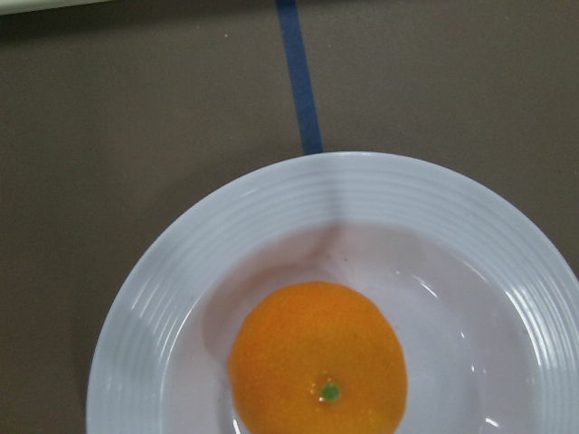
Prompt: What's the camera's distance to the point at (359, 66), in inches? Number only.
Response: 8.3

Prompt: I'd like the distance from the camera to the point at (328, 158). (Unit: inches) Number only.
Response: 6.8

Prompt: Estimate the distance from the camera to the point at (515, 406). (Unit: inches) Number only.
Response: 7.3

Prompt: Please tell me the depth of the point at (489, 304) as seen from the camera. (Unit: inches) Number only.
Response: 7.3

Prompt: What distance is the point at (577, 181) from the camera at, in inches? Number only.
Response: 8.5

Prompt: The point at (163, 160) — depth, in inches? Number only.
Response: 8.1

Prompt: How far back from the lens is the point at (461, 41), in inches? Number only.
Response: 8.4

